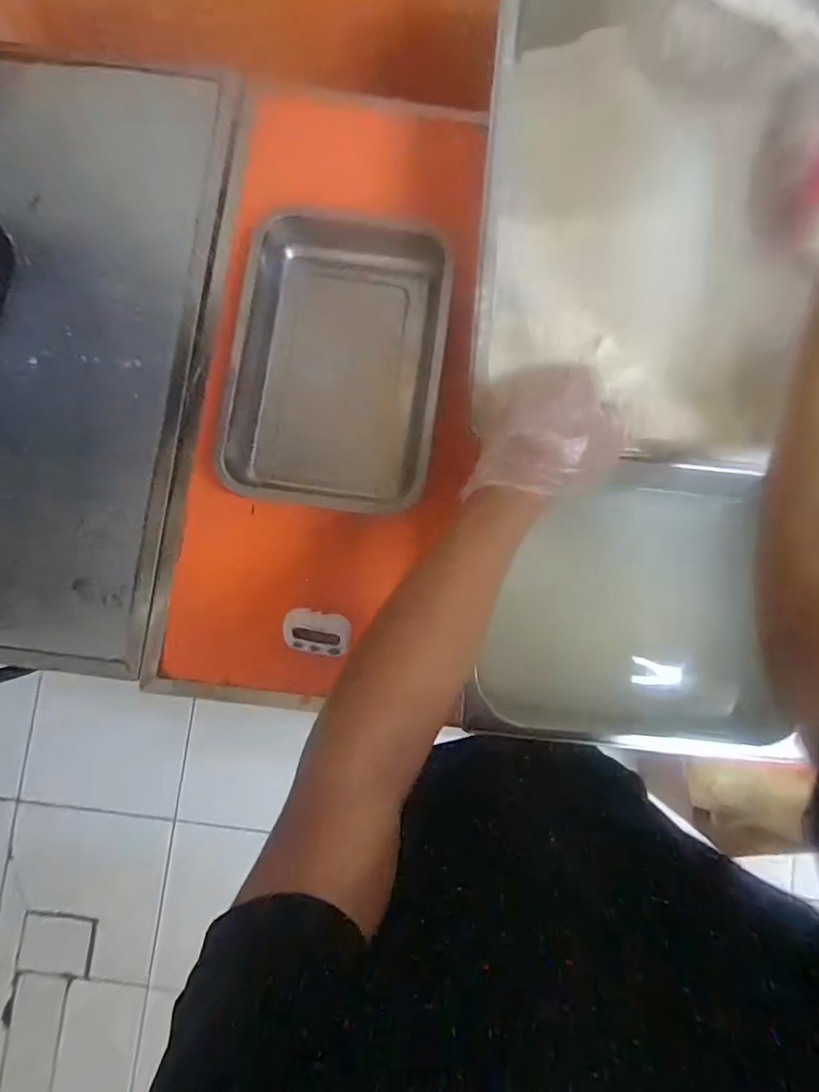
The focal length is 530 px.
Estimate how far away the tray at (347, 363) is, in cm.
56.5
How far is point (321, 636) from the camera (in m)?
0.517
